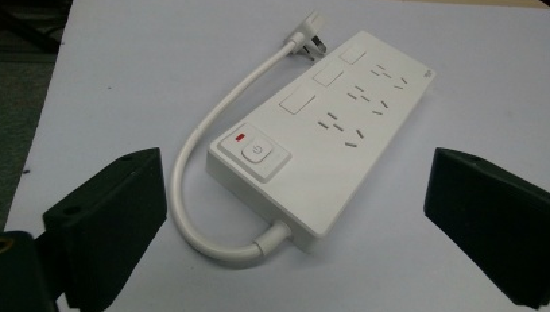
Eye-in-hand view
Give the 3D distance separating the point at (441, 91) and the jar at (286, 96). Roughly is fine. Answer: can't see any jar
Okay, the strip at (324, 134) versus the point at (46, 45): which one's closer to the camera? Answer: the strip at (324, 134)
